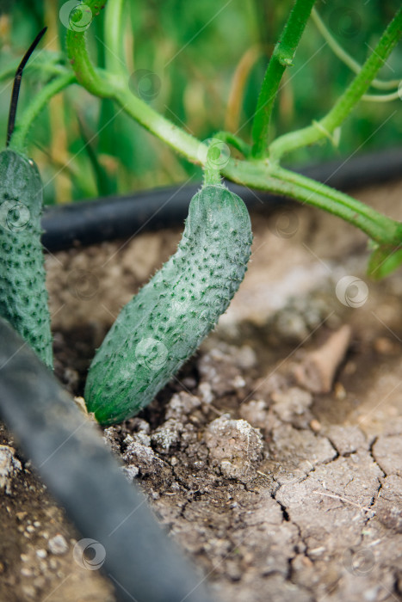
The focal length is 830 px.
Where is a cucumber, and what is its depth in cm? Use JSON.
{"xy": [172, 308], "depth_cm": 32.2}
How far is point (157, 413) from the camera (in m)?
0.361
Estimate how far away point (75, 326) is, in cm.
41.4
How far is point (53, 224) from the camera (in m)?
0.399
